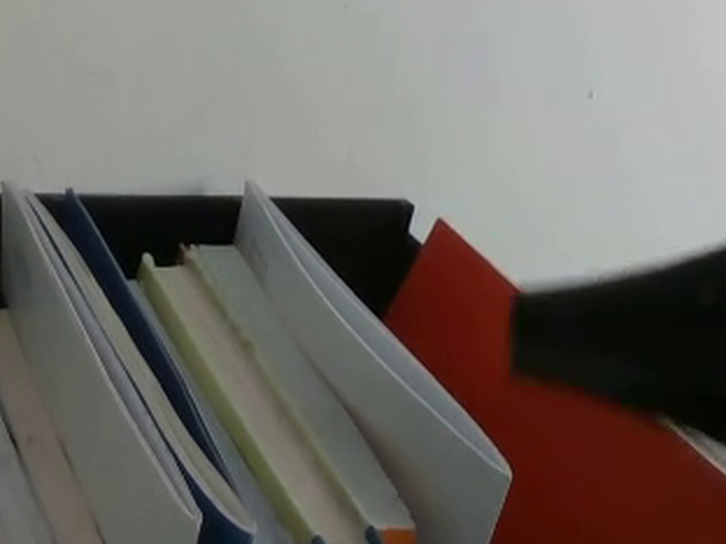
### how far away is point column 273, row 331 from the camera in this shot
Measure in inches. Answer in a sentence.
Point column 273, row 331 has a depth from the camera of 19.8 inches.

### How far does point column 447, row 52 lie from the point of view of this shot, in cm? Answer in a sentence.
In camera coordinates, point column 447, row 52 has a depth of 59.0 centimetres.

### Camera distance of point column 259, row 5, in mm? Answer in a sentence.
Seen from the camera, point column 259, row 5 lies at a depth of 544 millimetres.

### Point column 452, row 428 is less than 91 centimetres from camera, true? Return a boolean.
True

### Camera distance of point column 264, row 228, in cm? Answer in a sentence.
The camera is separated from point column 264, row 228 by 54.7 centimetres.

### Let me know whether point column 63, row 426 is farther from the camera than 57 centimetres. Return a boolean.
False

